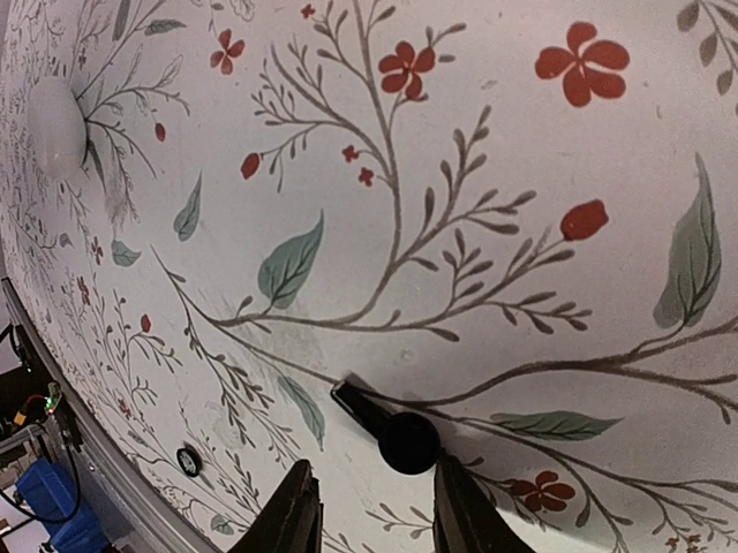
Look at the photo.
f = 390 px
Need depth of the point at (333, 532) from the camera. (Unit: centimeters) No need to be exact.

13 cm.

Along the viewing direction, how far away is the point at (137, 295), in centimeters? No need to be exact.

15 cm.

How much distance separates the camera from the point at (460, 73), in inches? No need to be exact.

3 in.

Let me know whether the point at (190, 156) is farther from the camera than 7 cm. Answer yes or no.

Yes.

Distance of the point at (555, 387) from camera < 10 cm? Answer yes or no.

Yes.

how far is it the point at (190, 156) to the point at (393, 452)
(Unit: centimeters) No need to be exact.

11 cm.

